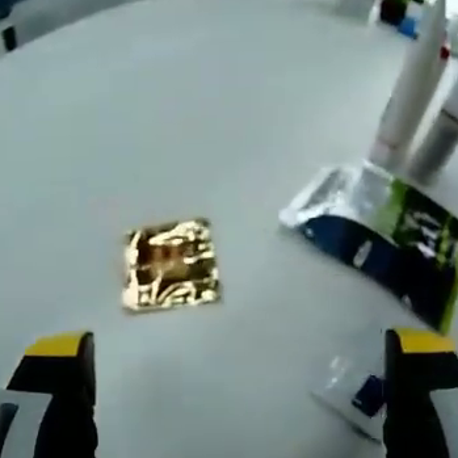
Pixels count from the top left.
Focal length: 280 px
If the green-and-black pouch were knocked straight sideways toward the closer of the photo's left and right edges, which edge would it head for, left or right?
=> right
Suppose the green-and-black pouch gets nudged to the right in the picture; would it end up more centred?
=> no
